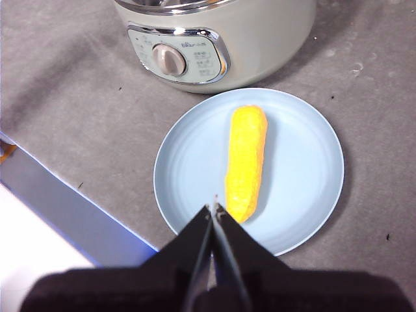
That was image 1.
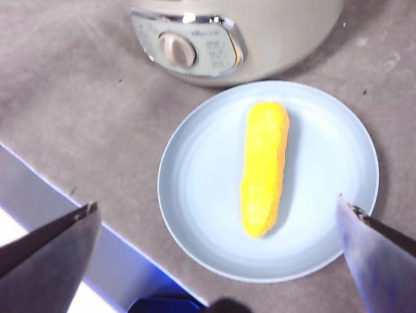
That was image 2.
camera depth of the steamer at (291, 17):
30.7cm
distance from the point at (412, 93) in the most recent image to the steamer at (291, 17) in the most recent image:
14.4cm
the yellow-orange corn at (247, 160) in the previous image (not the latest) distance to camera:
29.8cm
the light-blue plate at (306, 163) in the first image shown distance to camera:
31.4cm
